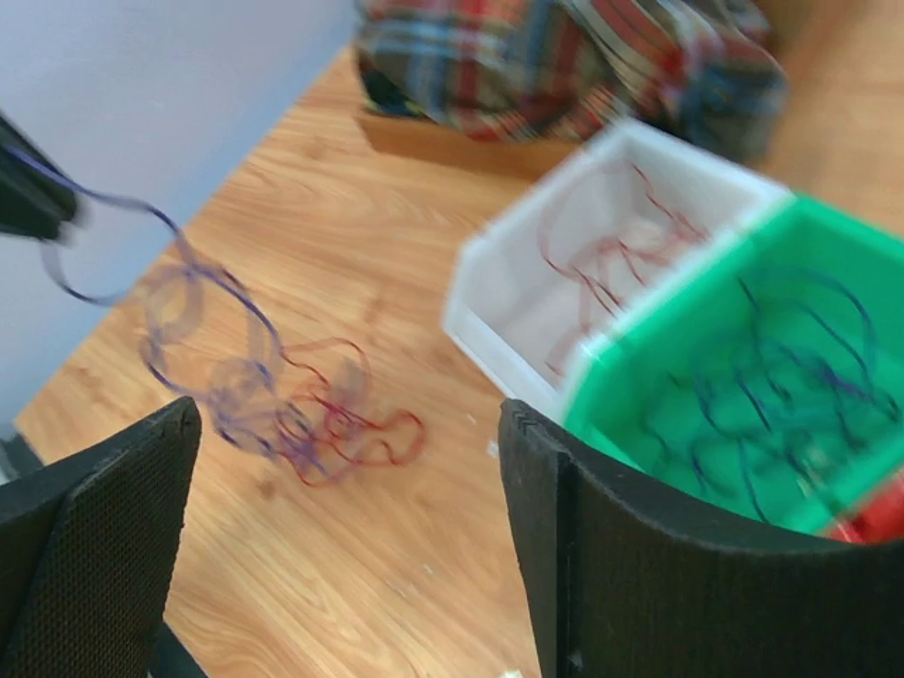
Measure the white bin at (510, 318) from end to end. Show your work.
Physical size ≈ 18.4 cm
Edges: (478, 364), (701, 151)
Apparent size = √((701 - 478)² + (364 - 151)²) = 308 px
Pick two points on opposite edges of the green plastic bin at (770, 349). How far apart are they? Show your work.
Physical size ≈ 12.2 cm
Edges: (708, 271), (878, 485)
Apparent size = √((878 - 708)² + (485 - 271)²) = 273 px
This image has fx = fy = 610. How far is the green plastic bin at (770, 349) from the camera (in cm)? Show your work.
Depth = focal length · physical size / apparent size = 610 · 12.2 / 273 = 27.3 cm
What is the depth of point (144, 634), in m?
0.112
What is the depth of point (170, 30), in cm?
66.9
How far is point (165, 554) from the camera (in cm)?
12.3
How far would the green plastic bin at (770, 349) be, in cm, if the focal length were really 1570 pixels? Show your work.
Depth = focal length · physical size / apparent size = 1570 · 12.2 / 273 = 70.2 cm
